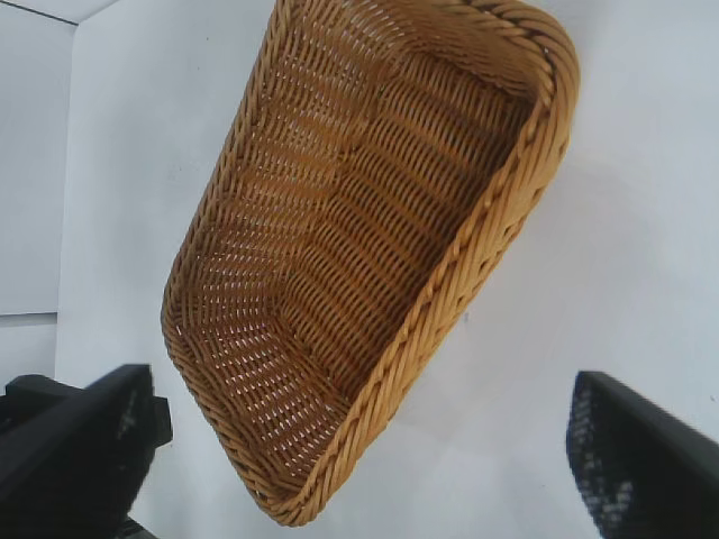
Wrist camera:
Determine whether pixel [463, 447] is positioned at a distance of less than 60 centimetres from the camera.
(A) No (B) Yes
B
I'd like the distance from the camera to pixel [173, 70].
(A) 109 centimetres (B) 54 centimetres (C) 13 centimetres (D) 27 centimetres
B
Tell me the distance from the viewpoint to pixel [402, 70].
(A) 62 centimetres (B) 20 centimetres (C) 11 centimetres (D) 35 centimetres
D
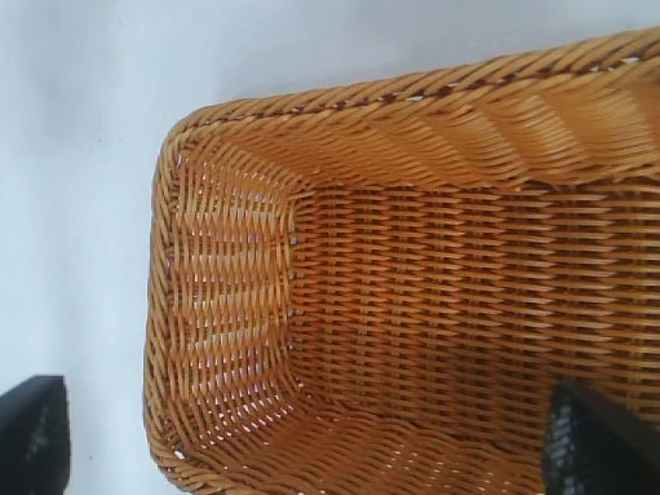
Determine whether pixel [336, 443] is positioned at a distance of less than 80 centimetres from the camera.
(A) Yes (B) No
A
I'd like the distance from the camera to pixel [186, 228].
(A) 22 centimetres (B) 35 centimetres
B
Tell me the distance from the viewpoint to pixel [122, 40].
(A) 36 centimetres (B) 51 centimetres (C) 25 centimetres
B
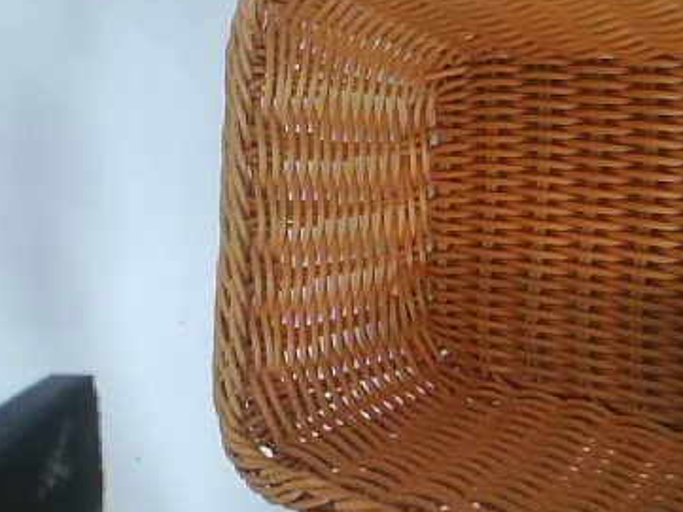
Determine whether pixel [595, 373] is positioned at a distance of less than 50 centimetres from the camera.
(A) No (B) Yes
B
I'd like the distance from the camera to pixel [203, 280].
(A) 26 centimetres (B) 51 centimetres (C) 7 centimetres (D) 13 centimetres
B
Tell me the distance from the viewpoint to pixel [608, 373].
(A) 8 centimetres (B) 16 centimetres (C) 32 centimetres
C
